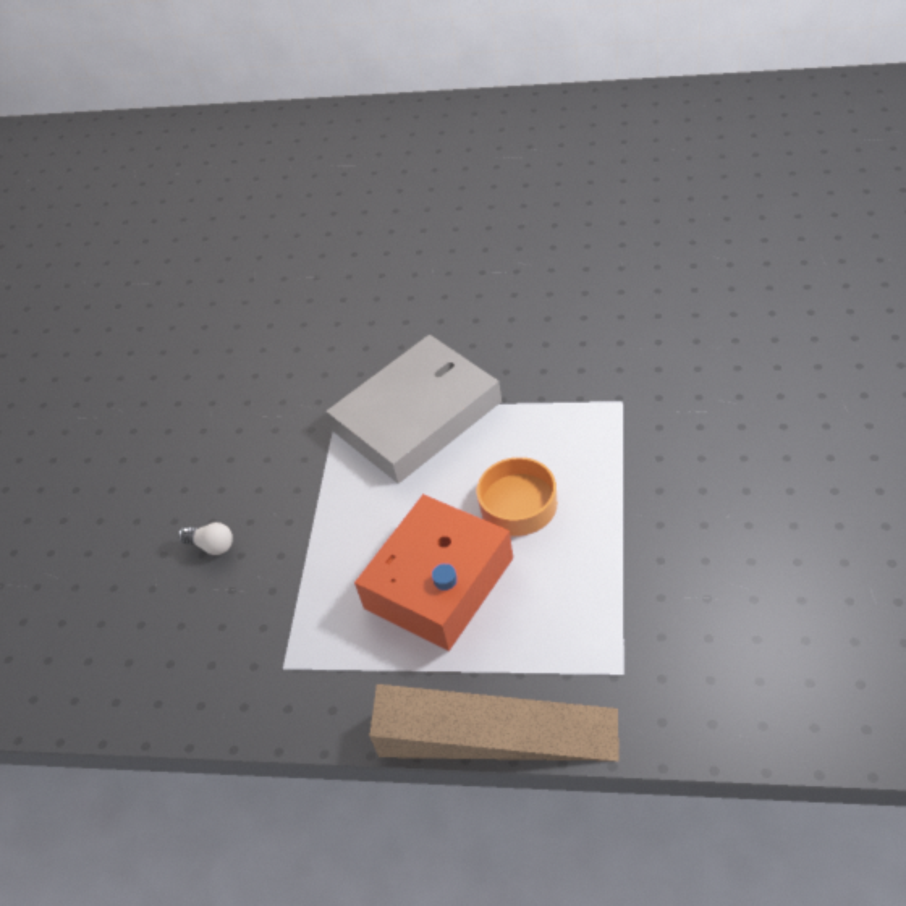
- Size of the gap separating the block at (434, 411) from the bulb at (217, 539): 15.9 centimeters
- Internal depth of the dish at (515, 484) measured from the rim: 2.4 centimeters
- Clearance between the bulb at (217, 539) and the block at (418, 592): 15.8 centimeters
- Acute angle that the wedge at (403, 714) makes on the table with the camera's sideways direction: 5 deg
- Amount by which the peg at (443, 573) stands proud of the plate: 1.2 centimeters
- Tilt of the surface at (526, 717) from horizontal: 11 deg
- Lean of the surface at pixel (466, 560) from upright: 90 deg
